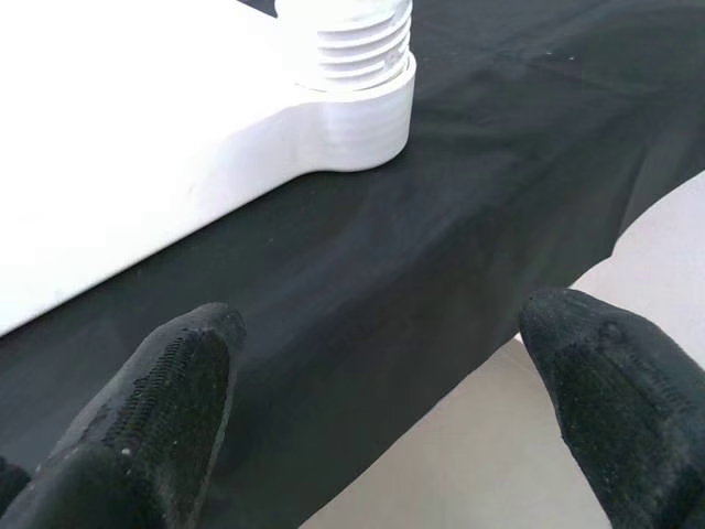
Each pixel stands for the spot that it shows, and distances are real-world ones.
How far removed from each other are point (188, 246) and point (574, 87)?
0.813ft

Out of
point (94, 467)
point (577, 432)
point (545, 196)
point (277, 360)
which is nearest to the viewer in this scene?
point (94, 467)

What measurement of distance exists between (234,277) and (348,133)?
0.088 metres

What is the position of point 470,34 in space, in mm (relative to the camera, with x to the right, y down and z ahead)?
(86, -170, 326)

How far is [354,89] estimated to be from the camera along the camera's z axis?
20.4 cm

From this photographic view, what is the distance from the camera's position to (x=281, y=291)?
19.7cm

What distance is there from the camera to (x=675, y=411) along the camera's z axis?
0.198 ft

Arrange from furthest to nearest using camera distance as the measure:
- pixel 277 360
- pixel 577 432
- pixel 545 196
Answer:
pixel 545 196
pixel 277 360
pixel 577 432

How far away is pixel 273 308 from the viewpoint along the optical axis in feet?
0.630

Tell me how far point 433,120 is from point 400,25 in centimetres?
8.6

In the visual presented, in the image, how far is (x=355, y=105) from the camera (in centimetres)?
20.7

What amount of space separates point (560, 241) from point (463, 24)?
0.623 feet

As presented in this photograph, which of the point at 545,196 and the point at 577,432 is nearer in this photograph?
the point at 577,432

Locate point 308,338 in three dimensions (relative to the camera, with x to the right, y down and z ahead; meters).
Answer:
(-0.019, 0.030, 0.183)

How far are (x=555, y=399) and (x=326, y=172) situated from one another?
0.181m

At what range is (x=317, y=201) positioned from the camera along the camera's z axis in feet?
0.752

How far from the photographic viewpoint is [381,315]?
0.197 m

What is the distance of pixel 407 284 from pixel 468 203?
57mm

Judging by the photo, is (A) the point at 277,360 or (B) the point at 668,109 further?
(B) the point at 668,109

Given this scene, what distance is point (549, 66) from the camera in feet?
0.961

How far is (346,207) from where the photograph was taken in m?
0.226

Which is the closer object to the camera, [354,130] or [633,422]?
[633,422]

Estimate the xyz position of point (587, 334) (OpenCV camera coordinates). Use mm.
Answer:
(41, 12, 78)
